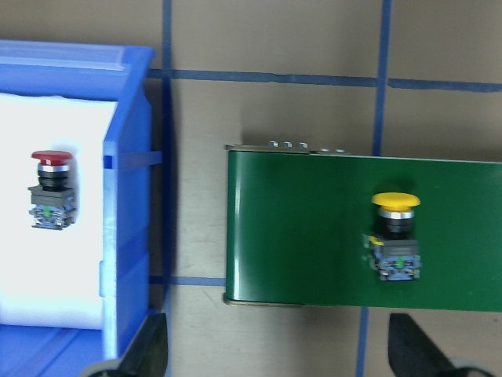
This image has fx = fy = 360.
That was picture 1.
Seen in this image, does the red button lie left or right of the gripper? left
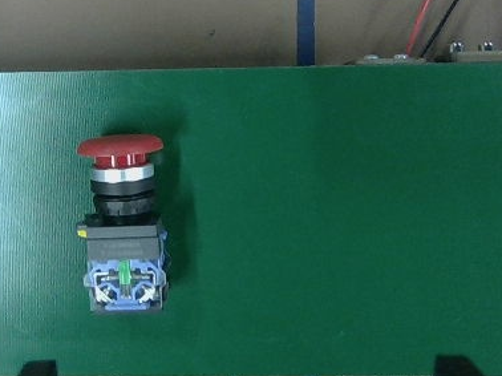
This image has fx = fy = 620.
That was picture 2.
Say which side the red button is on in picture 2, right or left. left
